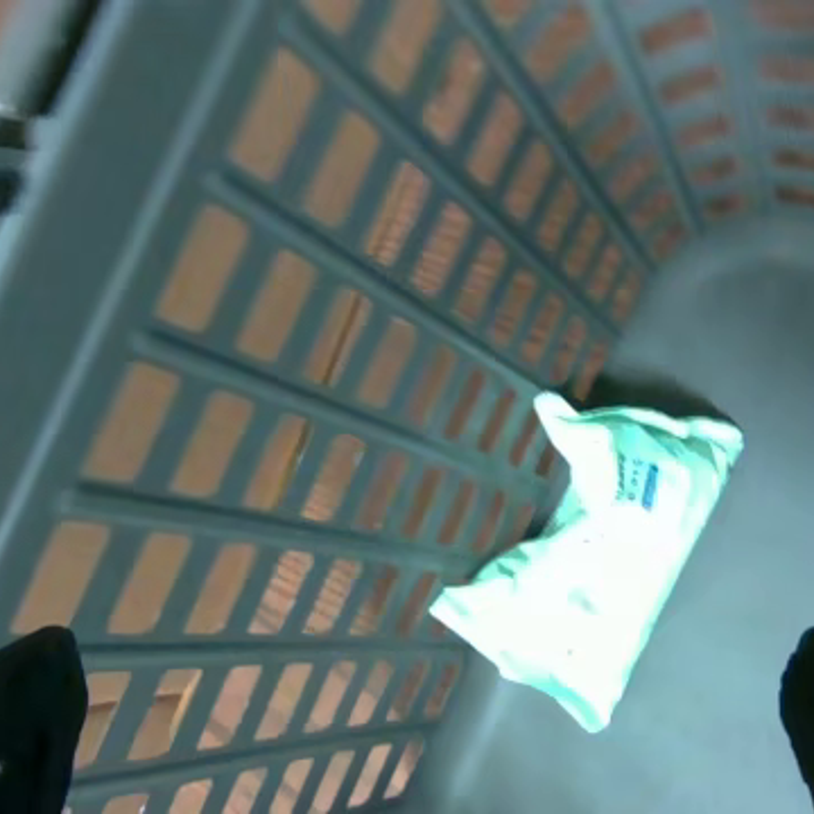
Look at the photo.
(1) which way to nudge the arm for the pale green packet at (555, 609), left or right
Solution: right
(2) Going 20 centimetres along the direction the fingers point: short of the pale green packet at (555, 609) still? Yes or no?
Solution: no
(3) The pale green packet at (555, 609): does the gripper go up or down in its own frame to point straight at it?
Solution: down
